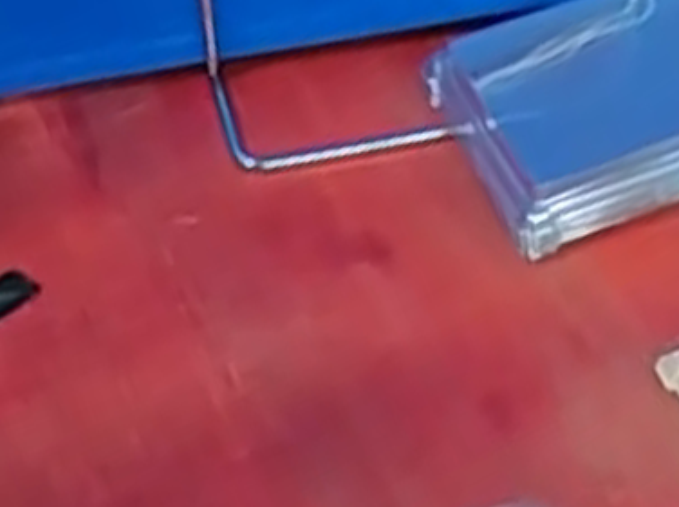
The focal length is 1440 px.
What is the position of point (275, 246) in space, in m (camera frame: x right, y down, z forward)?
(-0.019, -0.002, 0.430)

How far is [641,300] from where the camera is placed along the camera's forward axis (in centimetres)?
41.1

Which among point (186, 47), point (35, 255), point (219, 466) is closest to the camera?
point (219, 466)

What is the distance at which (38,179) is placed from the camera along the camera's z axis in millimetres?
455

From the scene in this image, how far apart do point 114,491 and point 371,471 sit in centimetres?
6.5

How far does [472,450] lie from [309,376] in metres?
0.049

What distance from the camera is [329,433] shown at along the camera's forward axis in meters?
0.382

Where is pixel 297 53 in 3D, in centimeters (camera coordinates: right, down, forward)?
(-1.4, -6.8, 48.5)

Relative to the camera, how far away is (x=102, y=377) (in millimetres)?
400

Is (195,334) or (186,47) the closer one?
(195,334)

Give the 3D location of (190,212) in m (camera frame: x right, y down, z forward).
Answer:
(-0.045, -0.013, 0.443)

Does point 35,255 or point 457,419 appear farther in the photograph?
point 35,255

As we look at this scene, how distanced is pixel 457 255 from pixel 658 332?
0.207 ft

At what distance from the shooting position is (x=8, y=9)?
453 millimetres

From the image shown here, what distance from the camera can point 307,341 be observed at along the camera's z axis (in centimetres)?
40.2

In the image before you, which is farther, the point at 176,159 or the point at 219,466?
the point at 176,159

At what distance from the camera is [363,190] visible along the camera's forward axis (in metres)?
0.444

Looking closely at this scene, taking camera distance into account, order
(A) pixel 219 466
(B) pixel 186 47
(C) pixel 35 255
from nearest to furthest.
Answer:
(A) pixel 219 466
(C) pixel 35 255
(B) pixel 186 47

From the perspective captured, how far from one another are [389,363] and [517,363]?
36 millimetres

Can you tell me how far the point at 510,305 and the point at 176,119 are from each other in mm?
134

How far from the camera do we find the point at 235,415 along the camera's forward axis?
0.386 meters

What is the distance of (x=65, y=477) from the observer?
37.8 centimetres

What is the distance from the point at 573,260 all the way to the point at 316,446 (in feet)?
0.320
